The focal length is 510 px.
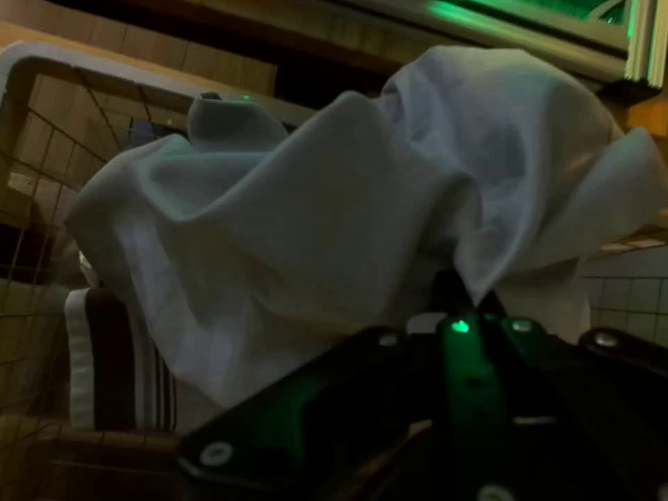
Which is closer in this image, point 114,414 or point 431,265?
point 431,265

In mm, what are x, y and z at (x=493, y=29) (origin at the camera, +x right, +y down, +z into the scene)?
(118, -164, 373)

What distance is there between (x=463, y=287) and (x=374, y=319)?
0.094 feet

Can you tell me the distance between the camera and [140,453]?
450mm

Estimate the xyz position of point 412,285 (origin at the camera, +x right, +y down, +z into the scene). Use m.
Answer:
(0.025, 0.011, 0.159)

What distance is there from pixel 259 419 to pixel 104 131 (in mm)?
364

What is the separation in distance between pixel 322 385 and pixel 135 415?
38.3cm

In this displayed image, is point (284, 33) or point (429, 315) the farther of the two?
point (284, 33)

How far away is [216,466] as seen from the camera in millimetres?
83

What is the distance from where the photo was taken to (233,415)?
0.313 feet

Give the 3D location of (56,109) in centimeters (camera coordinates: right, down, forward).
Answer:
(-18.5, -9.4, 35.4)

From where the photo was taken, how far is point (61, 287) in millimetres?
438

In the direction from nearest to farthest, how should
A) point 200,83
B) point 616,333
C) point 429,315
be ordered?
1. point 616,333
2. point 429,315
3. point 200,83

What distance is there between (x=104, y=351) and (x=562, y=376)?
409 mm

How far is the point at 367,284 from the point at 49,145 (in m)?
0.293

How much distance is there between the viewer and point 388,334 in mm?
120

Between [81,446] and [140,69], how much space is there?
1.100ft

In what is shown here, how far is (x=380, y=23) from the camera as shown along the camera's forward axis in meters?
0.387

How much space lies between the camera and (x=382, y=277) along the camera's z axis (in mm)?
153

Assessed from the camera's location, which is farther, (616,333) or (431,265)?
(431,265)

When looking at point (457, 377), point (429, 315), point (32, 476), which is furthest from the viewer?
point (32, 476)

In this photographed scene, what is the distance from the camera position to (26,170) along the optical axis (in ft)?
1.167

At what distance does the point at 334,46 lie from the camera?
1.283ft
